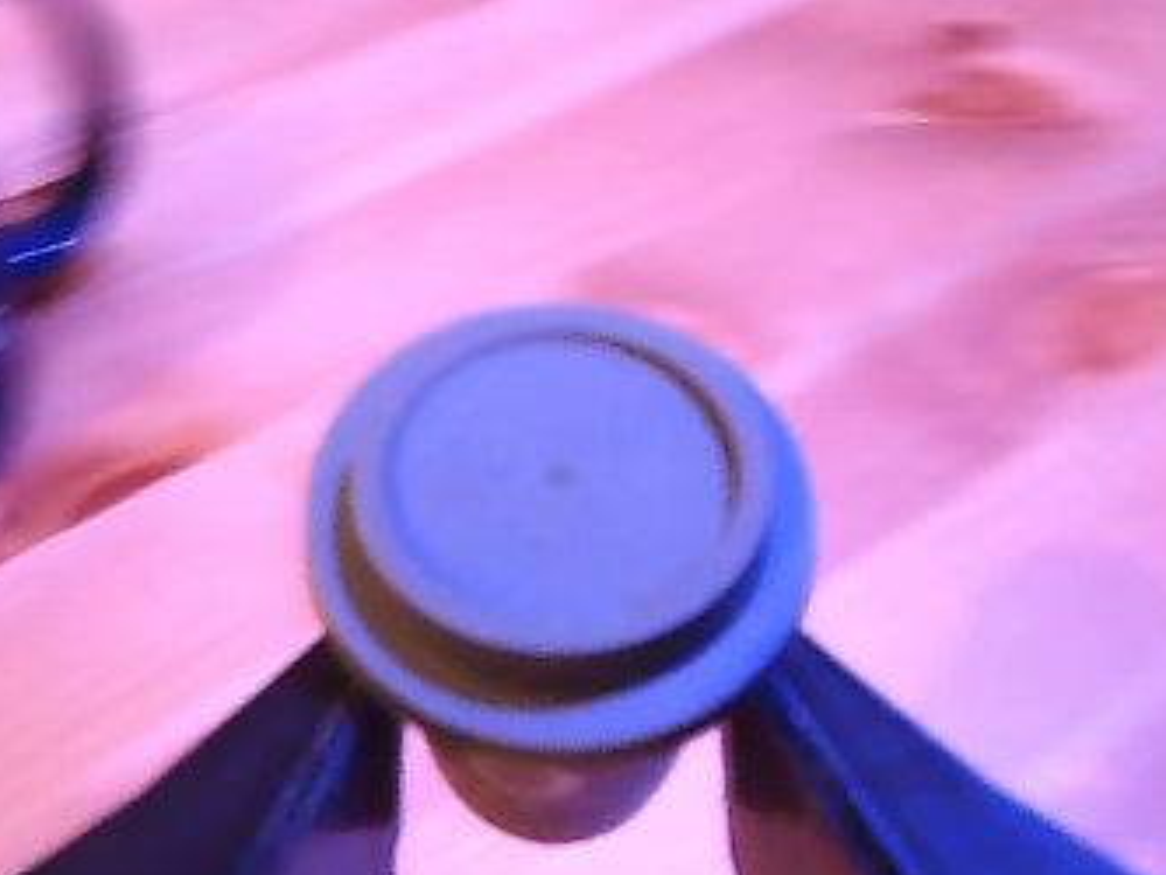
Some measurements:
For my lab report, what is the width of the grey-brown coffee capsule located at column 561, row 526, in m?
0.034 m
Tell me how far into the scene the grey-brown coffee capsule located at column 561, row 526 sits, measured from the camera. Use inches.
4.0 in
